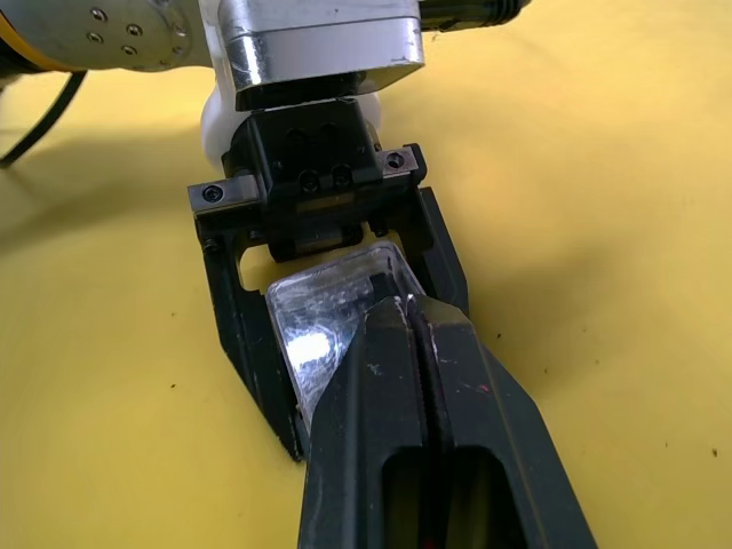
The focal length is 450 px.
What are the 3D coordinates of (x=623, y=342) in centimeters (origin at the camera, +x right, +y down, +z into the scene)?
(8.0, 2.2, 13.8)

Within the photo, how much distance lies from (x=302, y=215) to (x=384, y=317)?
0.07 metres

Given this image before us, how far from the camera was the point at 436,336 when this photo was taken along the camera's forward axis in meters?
0.07

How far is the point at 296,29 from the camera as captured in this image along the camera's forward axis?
86 mm

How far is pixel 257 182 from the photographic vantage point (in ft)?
0.43

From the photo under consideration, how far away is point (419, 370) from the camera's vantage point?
0.222 ft

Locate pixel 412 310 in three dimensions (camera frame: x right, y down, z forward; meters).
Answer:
(0.009, 0.008, 0.089)

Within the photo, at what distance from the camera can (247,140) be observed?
0.13 meters

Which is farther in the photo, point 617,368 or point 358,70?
point 617,368

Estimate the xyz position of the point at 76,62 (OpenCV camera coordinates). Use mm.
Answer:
(-112, -81, 172)

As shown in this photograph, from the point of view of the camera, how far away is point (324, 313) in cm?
11.4

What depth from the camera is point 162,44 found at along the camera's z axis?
167 millimetres

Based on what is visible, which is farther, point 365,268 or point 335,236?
point 335,236

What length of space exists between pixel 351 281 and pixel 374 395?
0.06 m

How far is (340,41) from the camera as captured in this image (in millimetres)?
88

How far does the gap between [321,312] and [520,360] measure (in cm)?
6.7

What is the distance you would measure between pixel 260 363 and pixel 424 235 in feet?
0.21

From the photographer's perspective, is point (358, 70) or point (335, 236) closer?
point (358, 70)

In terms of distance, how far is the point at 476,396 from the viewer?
0.06 metres

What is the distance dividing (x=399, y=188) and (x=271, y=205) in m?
0.04
